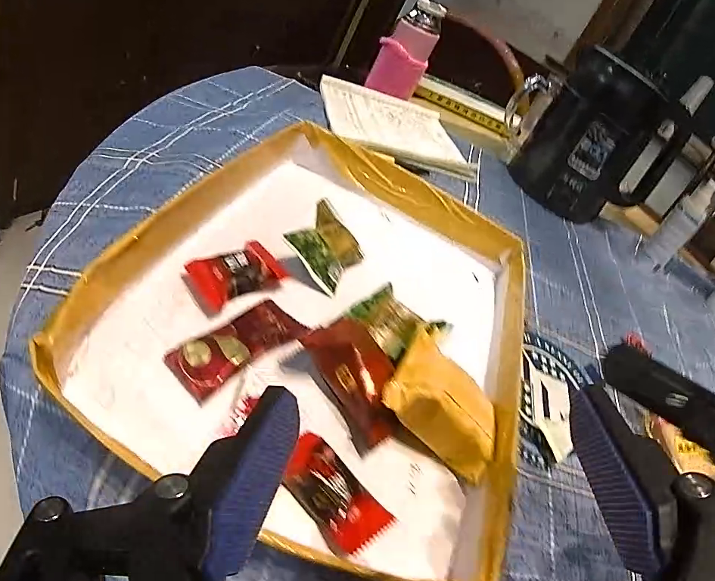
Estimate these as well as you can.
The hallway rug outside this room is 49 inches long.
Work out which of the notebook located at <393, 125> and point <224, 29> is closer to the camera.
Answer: The notebook located at <393, 125>
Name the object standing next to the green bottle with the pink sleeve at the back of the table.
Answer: The bottle is pink, not green; an open notebook is beside it.
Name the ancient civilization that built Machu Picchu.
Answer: The Inca civilization built Machu Picchu.
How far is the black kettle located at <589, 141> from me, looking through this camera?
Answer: 53.2 cm
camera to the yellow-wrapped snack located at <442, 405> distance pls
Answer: 23.1 cm
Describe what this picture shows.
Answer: A gripper reaches over a shallow yellow-edged box of wrapped snacks on a table with a blue patterned cloth, with a notebook, a bottle and a black pitcher-like container behind it.
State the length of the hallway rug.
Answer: 49 inches
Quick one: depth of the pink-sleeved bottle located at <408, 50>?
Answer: 64.1 cm
